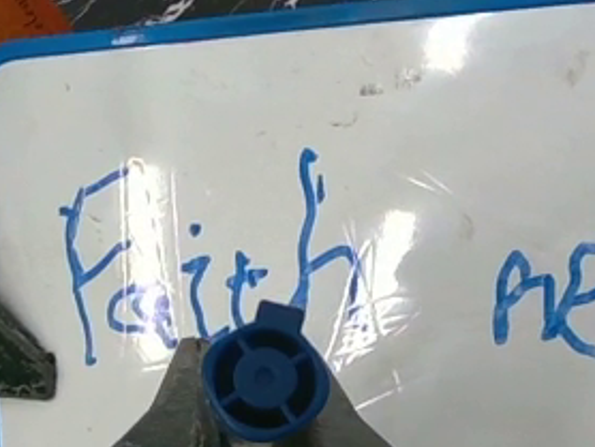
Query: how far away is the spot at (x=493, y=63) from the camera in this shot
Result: 205 mm
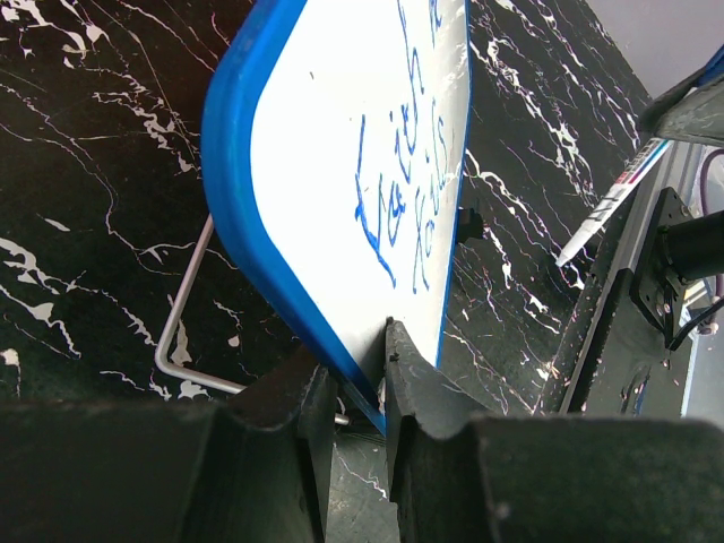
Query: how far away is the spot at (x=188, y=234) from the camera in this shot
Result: 224 mm
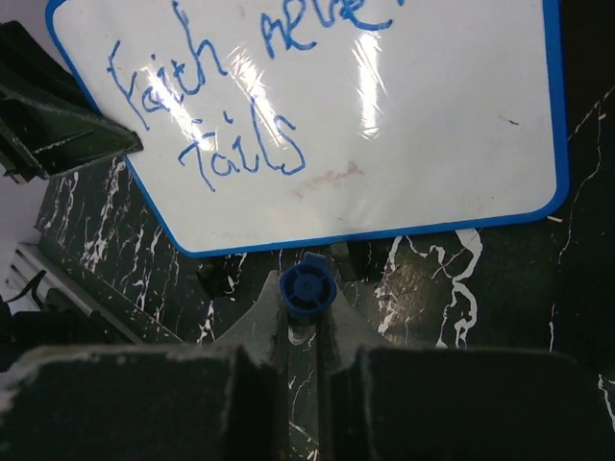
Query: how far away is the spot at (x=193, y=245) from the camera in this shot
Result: 329 mm
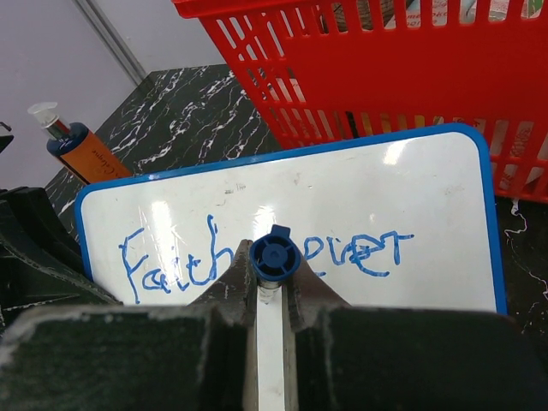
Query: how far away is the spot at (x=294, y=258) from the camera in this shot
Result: 99 mm
